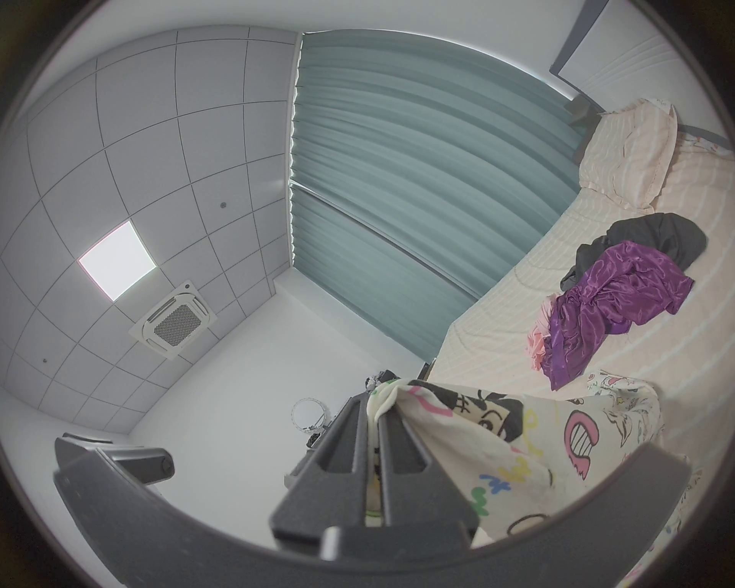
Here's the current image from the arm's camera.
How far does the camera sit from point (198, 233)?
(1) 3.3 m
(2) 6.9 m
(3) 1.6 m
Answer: 3
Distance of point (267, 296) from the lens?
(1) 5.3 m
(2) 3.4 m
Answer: 2
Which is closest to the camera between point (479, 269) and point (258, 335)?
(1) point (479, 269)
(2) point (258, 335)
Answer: 1
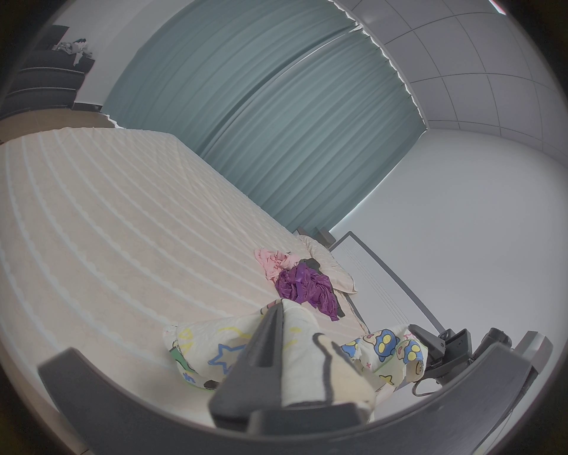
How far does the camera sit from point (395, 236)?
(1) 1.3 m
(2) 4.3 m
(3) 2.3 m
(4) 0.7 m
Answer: 1
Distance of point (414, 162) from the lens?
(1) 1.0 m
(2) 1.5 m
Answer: 2
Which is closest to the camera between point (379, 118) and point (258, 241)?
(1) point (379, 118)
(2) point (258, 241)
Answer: 2
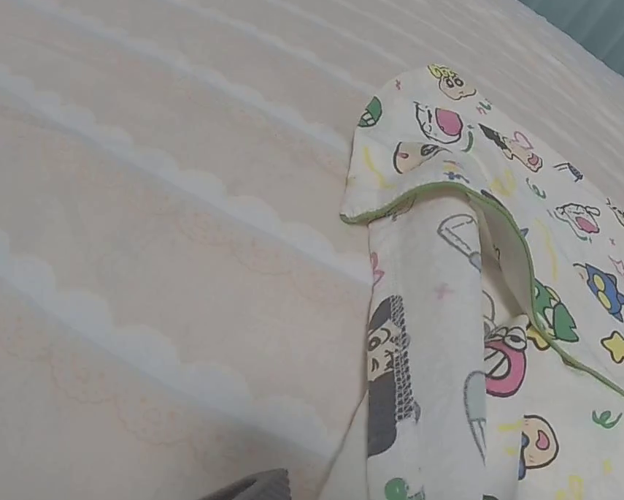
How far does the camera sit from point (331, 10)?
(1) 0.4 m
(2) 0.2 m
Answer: 1
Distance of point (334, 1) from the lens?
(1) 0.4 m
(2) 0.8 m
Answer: 1
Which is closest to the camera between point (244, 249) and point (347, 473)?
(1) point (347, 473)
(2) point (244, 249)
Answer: 1
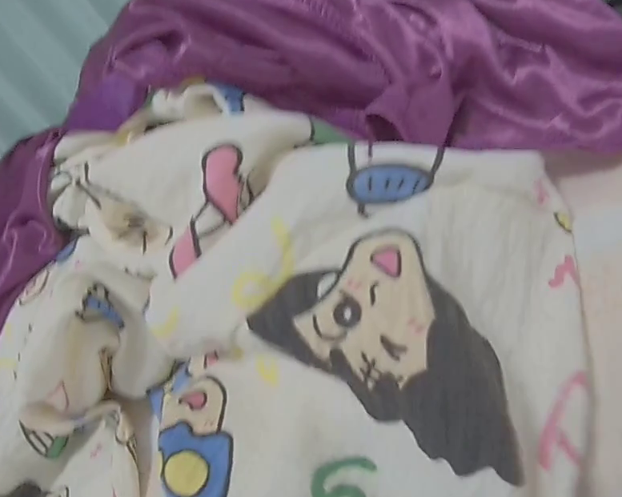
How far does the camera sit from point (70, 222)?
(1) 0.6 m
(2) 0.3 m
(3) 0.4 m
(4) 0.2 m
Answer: 4
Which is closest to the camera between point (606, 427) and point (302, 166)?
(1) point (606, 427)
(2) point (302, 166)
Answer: 1
